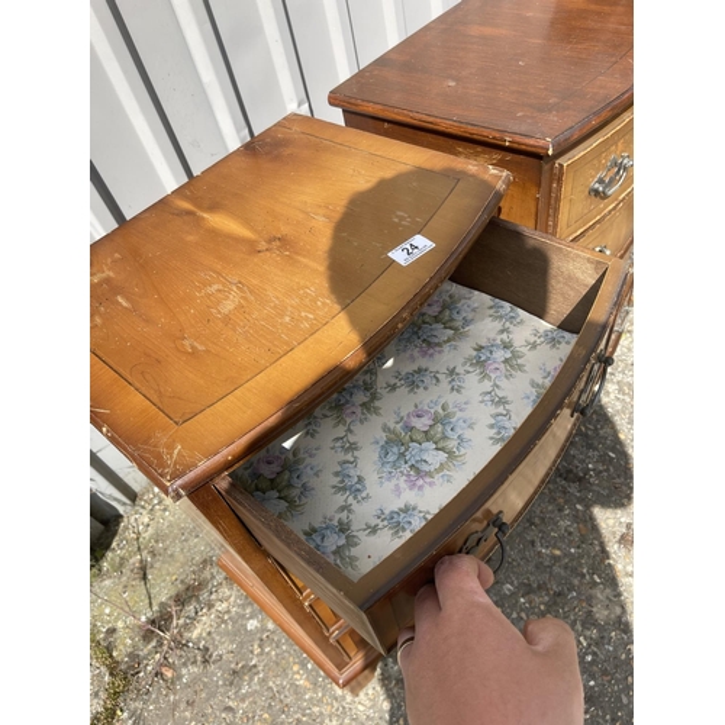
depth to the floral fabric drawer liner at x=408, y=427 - 0.803 meters
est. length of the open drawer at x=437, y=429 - 0.436 meters
